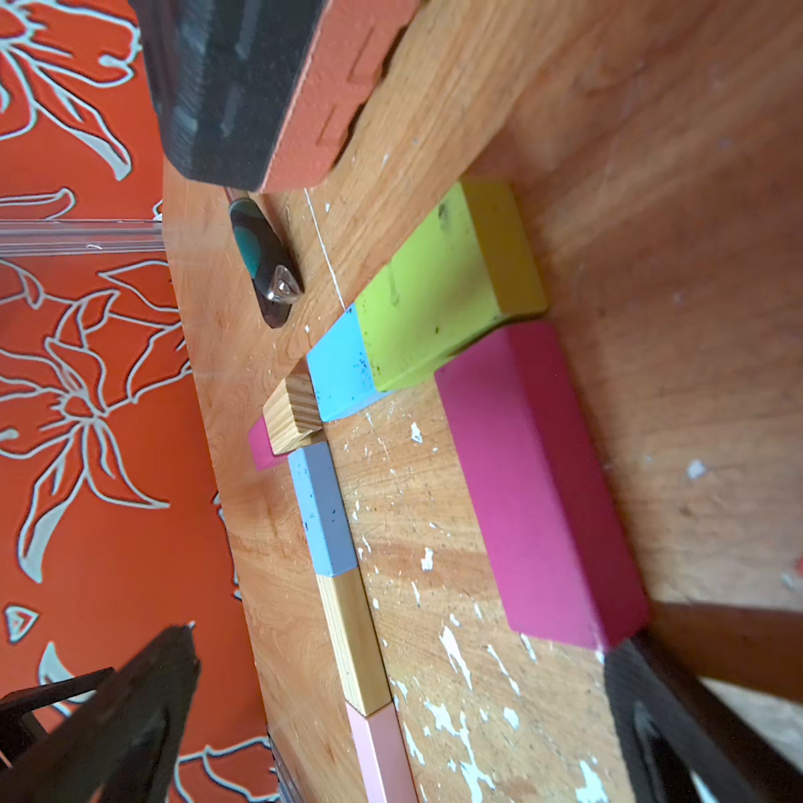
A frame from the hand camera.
In this image, is the magenta block seen at 566,573 narrower than 2 inches? Return a boolean.
Answer: true
